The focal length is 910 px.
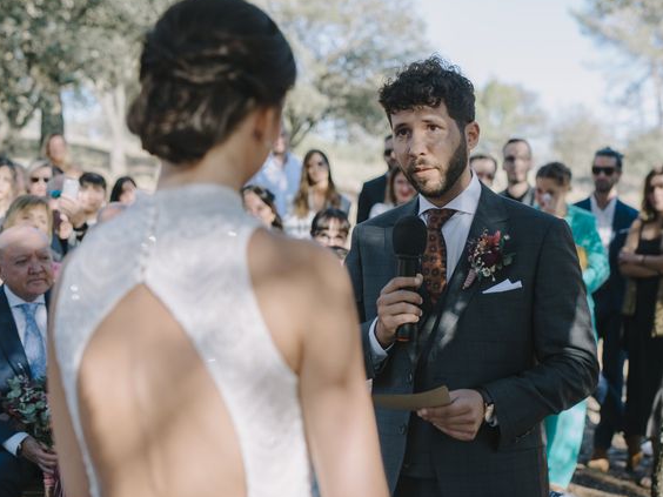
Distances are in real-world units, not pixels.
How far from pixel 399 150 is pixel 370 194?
585cm

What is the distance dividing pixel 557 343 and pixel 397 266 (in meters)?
0.57

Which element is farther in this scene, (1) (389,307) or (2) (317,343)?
(1) (389,307)

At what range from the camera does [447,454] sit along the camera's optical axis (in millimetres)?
2946

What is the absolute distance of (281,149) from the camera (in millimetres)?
10769

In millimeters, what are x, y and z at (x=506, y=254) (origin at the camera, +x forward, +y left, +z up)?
(2993, -573, -19)

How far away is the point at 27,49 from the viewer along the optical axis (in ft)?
71.7

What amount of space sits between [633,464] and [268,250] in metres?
7.18

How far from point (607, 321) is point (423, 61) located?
5.84 meters

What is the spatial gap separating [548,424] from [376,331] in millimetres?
3876

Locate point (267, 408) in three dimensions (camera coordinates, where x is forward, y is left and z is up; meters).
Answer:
(1.55, 0.11, -0.27)

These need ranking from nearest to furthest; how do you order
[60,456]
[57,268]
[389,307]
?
1. [60,456]
2. [389,307]
3. [57,268]

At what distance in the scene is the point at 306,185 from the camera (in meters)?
9.59

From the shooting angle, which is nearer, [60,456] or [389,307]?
[60,456]

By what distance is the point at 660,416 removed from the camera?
748 cm

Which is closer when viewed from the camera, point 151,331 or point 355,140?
point 151,331

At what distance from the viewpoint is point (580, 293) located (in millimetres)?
2957

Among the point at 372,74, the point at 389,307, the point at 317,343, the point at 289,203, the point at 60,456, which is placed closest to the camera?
the point at 317,343

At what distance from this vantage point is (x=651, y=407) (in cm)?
796

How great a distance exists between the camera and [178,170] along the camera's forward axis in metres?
1.67

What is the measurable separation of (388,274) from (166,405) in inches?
67.9

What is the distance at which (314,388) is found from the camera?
1.55m

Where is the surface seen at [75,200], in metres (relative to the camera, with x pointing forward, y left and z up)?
(9.16, 2.57, 0.49)
